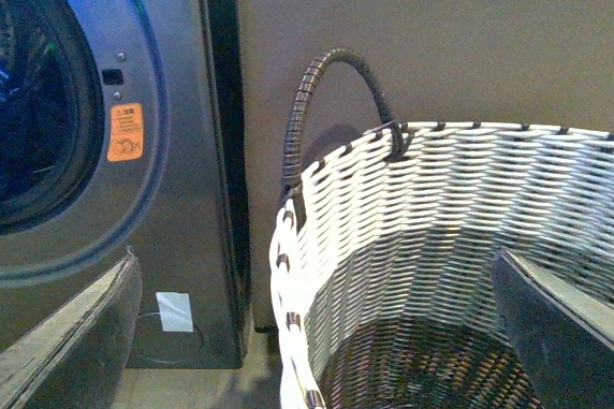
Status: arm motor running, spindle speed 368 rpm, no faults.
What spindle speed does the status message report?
368 rpm
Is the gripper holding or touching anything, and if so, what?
It doesn't appear to be holding anything.
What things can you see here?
A woven basket with a handle, a grey machine with a round door, an orange sticker, a small white label and two gripper fingers.
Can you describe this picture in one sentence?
A woven basket, white at the top and dark lower down, with a dark handle, stands in front of a grey front-loading machine with a round door, with two dark gripper fingers at the sides of the view.
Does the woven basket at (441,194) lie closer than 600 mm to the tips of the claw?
yes
